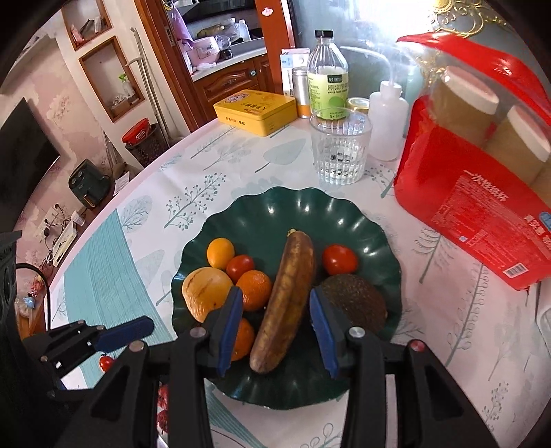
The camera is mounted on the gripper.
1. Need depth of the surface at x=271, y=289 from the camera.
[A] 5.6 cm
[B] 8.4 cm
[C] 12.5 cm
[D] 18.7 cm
[D]
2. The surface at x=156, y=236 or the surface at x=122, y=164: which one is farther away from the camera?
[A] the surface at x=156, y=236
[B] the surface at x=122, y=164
[B]
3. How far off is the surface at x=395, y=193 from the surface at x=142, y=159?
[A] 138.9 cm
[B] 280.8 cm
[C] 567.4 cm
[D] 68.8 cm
[A]
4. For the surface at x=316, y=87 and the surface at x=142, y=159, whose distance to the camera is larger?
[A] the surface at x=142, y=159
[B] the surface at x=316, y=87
[A]
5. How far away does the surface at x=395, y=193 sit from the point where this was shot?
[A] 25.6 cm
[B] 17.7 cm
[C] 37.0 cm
[A]
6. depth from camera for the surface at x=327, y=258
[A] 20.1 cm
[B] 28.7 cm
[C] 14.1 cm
[A]
